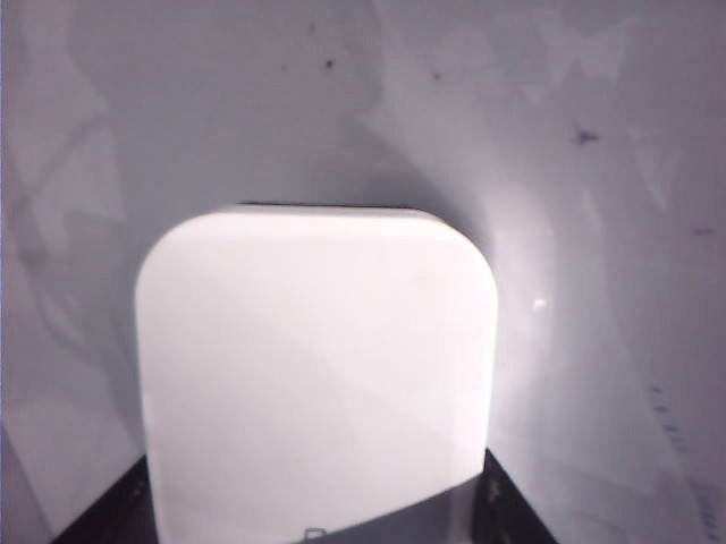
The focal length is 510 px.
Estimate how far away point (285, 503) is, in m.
0.10
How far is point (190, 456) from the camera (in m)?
0.09
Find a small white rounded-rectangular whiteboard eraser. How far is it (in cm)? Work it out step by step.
Location: (315, 339)
Edges: (141, 374), (490, 374)
Size in pixels = 490 − 141 = 349 px
Real size ≈ 6.1 cm
Depth = focal length × real size ÷ size in pixels = 510 × 6.1 ÷ 349 = 8.9 cm
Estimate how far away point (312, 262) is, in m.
0.09
